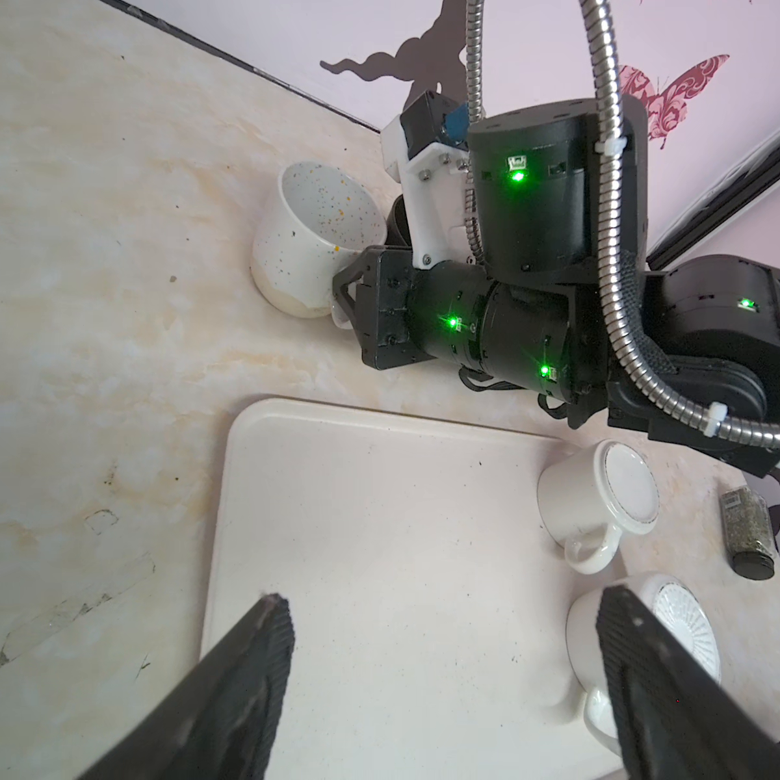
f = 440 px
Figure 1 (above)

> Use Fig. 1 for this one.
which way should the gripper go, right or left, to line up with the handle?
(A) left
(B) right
B
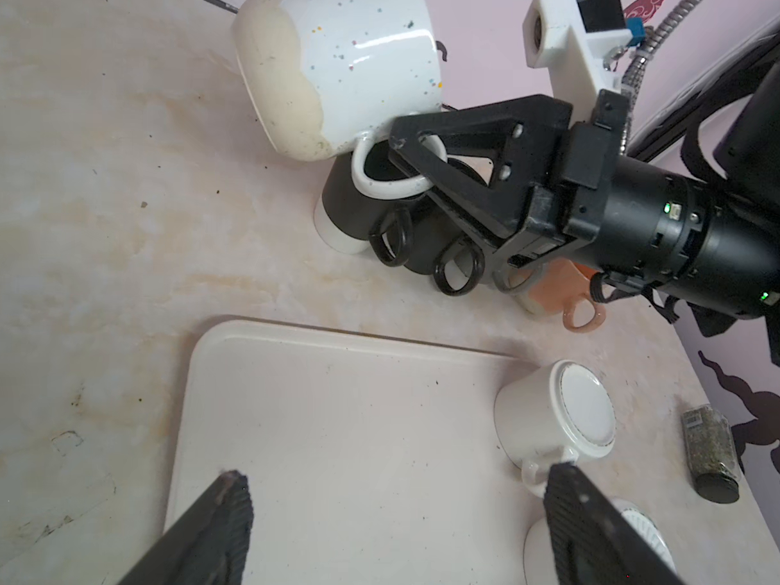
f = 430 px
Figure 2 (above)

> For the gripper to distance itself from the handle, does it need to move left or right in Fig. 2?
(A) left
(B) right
A
